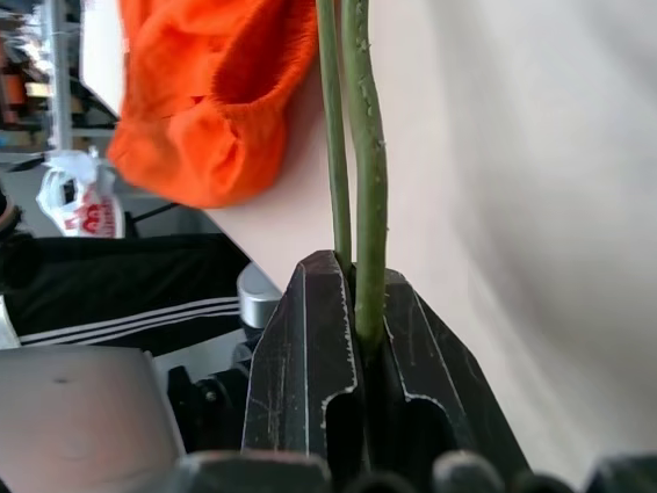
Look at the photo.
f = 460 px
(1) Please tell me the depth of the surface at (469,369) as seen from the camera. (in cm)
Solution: 6.4
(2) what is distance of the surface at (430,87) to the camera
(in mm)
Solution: 154
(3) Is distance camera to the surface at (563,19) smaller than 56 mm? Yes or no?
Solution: No.
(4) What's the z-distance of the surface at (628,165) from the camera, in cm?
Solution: 11.0
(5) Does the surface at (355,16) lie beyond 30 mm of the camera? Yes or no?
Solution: Yes.
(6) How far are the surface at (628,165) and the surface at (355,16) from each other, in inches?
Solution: 3.1
